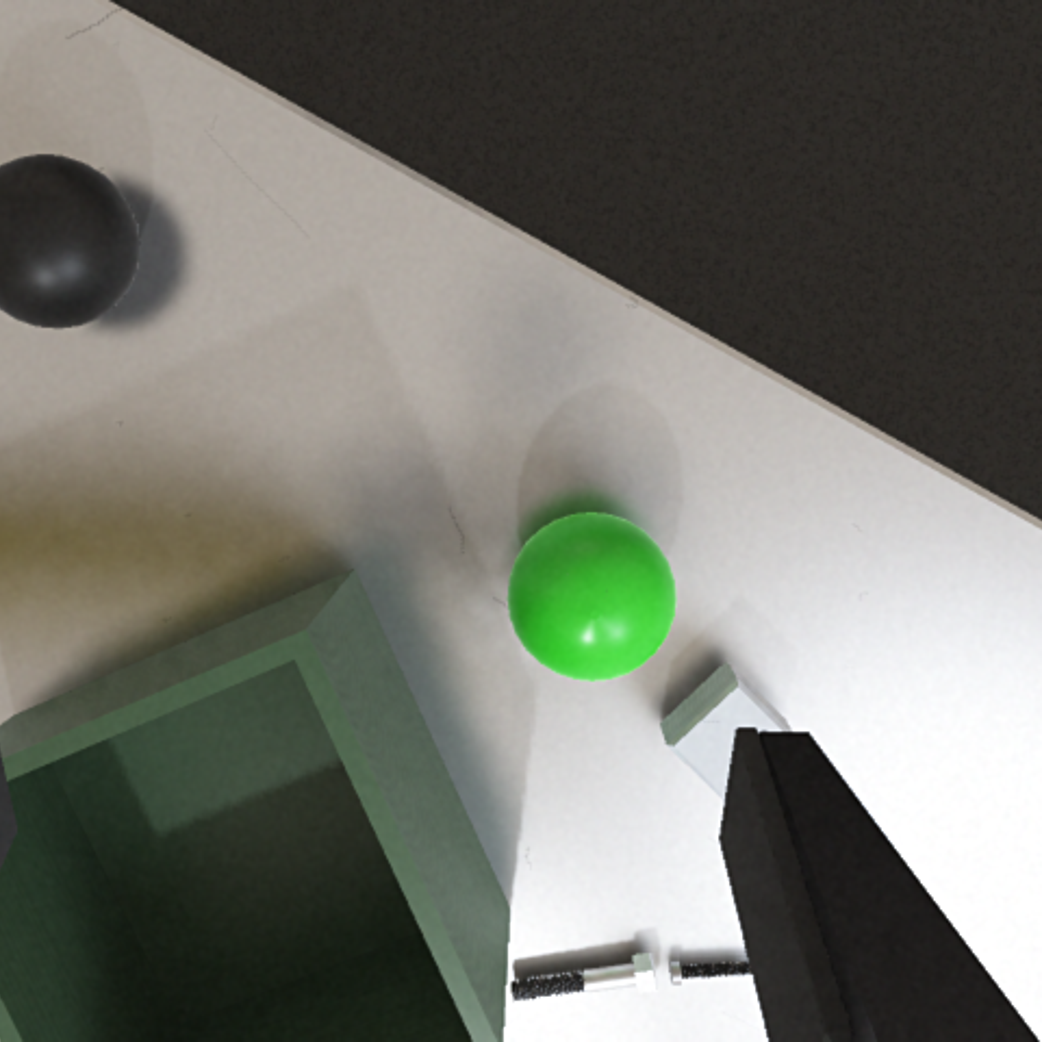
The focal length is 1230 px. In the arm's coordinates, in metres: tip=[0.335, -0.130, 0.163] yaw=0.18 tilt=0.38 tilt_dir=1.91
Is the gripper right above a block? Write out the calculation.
Block: at (715, 723)
Where the gripper would land: (464, 529)
Error right in the picture ≈ 0.062 m
Error up in the picture ≈ -0.043 m
Picture right, in the arm's axes = (cos(yaw), sin(yaw)) = (cos(0.18), sin(0.18)) = (0.984, 0.179)
Picture up, in the arm's axes = (-sin(yaw), cos(yaw)) = (-0.179, 0.984)
Move = error right × picture right + error up × picture up = 0.062 × (0.984, 0.179) + (-0.043) × (-0.179, 0.984) = (0.069, -0.031) m
Target = tip + move = (0.335, -0.130) + (0.069, -0.031) = (0.404, -0.161) m
Distance to move = √(0.069² + (-0.031)²) = 0.076 m
Lined up (within 0.02 m)? 0.076 ≥ 0.02, so no
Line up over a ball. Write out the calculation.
Ball: at (591, 595)
Where the gripper would land: (464, 529)
Error right in the picture ≈ 0.031 m
Error up in the picture ≈ -0.008 m
Picture right, in the arm's axes = (cos(yaw), sin(yaw)) = (cos(0.18), sin(0.18)) = (0.984, 0.179)
Picture up, in the arm's axes = (-sin(yaw), cos(yaw)) = (-0.179, 0.984)
Move = error right × picture right + error up × picture up = 0.031 × (0.984, 0.179) + (-0.008) × (-0.179, 0.984) = (0.032, -0.002) m
Target = tip + move = (0.335, -0.130) + (0.032, -0.002) = (0.367, -0.132) m
Distance to move = √(0.032² + (-0.002)²) = 0.032 m
Lined up already (within 0.02 m)? 0.032 ≥ 0.02, so no
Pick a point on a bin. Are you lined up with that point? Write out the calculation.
Bin: at (242, 852)
Where the gripper would land: (464, 529)
Error right in the picture ≈ -0.058 m
Error up in the picture ≈ -0.087 m
Picture right, in the arm's axes = (cos(yaw), sin(yaw)) = (cos(0.18), sin(0.18)) = (0.984, 0.179)
Picture up, in the arm's axes = (-sin(yaw), cos(yaw)) = (-0.179, 0.984)
Move = error right × picture right + error up × picture up = -0.058 × (0.984, 0.179) + (-0.087) × (-0.179, 0.984) = (-0.041, -0.096) m
Target = tip + move = (0.335, -0.130) + (-0.041, -0.096) = (0.294, -0.226) m
Distance to move = √((-0.041)² + (-0.096)²) = 0.104 m
Lined up (within 0.02 m)? 0.104 ≥ 0.02, so no
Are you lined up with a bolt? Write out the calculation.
Bolt: at (589, 980)
Where the gripper would land: (464, 529)
Error right in the picture ≈ 0.035 m
Error up in the picture ≈ -0.117 m
Picture right, in the arm's axes = (cos(yaw), sin(yaw)) = (cos(0.18), sin(0.18)) = (0.984, 0.179)
Picture up, in the arm's axes = (-sin(yaw), cos(yaw)) = (-0.179, 0.984)
Move = error right × picture right + error up × picture up = 0.035 × (0.984, 0.179) + (-0.117) × (-0.179, 0.984) = (0.055, -0.109) m
Target = tip + move = (0.335, -0.130) + (0.055, -0.109) = (0.390, -0.239) m
Distance to move = √(0.055² + (-0.109)²) = 0.122 m
Lined up (within 0.02 m)? 0.122 ≥ 0.02, so no
